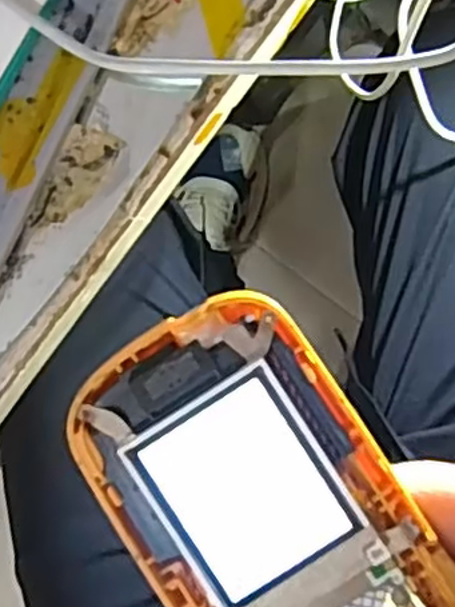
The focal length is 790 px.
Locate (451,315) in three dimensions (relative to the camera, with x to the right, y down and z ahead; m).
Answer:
(0.118, 0.004, 0.435)

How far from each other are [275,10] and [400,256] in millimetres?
289

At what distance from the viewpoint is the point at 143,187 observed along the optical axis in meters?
0.198

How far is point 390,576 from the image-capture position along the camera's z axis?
0.177 meters

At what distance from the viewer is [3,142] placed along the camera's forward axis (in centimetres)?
19.2

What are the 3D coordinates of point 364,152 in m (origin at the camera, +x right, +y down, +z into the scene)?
(0.088, -0.098, 0.504)

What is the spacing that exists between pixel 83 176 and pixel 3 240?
2.5 centimetres

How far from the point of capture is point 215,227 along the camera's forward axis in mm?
833

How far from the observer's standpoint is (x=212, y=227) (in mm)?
832

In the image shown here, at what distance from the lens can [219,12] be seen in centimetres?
18.9

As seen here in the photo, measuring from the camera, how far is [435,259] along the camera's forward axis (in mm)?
445

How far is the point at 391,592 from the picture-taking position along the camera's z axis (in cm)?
17.8

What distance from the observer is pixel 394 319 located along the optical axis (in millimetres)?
463

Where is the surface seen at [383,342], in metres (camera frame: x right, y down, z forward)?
(0.088, 0.019, 0.469)

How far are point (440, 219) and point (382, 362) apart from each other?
87mm

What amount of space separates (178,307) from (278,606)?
29.6 centimetres
